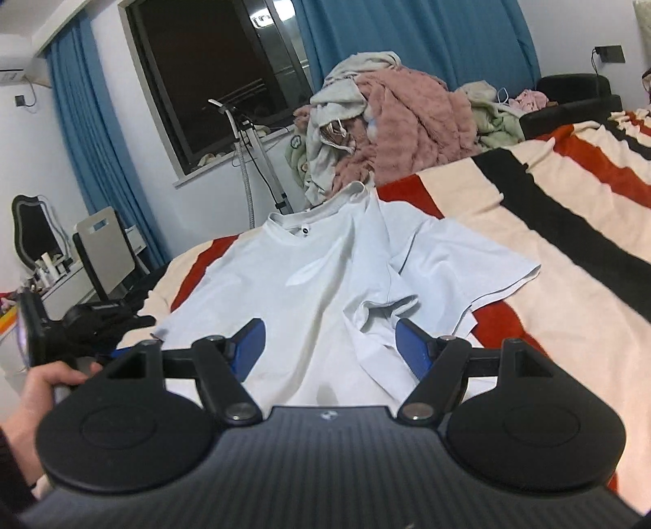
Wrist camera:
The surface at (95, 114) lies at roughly 1.34 meters from the camera.
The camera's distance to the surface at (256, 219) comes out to 1.58 meters.
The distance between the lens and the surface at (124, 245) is 1.25 meters.
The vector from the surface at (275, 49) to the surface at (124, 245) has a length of 1.38 meters.
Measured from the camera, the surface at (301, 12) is 1.22 meters away.
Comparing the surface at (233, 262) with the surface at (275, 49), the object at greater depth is the surface at (275, 49).
